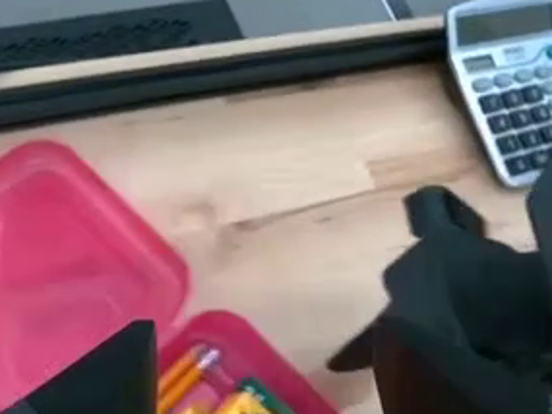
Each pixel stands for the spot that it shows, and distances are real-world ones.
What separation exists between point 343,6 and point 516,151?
58.70 inches

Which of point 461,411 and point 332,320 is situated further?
point 332,320

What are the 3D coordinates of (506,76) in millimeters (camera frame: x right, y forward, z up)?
(180, 525, 103)

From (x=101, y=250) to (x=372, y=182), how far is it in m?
0.204

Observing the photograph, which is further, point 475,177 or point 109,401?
point 475,177

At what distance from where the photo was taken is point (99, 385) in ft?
0.245

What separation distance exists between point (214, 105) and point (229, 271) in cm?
12.6

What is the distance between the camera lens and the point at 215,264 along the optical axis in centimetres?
39.6

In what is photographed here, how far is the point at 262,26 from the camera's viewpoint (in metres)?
1.755

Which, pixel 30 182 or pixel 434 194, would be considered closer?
pixel 434 194

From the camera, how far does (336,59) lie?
48.8 cm

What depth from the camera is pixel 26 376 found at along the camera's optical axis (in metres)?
0.322

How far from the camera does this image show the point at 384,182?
0.469 metres

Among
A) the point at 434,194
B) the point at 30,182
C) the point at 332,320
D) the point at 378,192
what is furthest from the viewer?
the point at 378,192

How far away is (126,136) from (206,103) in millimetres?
65

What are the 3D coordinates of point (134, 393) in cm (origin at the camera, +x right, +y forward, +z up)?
(-1.9, 8.2, -2.5)

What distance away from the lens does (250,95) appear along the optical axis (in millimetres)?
464

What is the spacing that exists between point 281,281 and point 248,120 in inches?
4.80

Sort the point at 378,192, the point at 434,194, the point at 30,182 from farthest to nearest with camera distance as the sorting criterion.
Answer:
1. the point at 378,192
2. the point at 30,182
3. the point at 434,194

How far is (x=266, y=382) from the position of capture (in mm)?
367

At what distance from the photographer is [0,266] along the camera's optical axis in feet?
1.130

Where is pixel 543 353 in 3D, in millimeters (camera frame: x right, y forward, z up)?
(92, 227, -51)

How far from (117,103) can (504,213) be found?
11.68 inches
